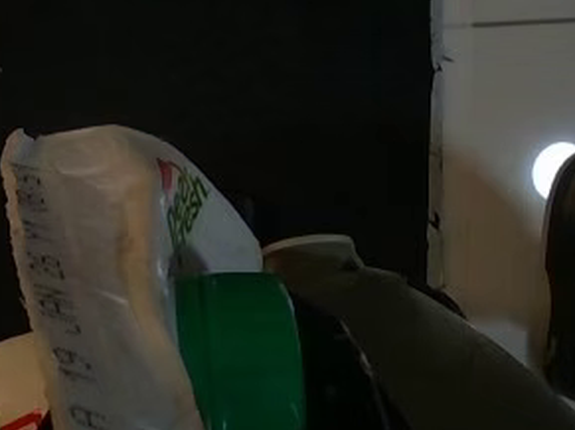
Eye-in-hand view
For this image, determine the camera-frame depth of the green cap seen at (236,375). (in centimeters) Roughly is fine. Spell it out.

Eight centimetres.

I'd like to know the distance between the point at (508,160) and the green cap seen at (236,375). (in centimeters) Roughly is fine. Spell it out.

Fifty-eight centimetres.

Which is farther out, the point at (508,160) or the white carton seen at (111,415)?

The point at (508,160).

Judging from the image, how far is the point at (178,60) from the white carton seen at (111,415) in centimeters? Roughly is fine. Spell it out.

Fifty-four centimetres.

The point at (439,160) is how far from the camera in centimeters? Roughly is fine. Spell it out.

Sixty-two centimetres.

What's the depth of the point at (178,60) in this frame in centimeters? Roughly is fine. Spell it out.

Fifty-nine centimetres.

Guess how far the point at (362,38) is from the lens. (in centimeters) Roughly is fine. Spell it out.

Sixty centimetres.

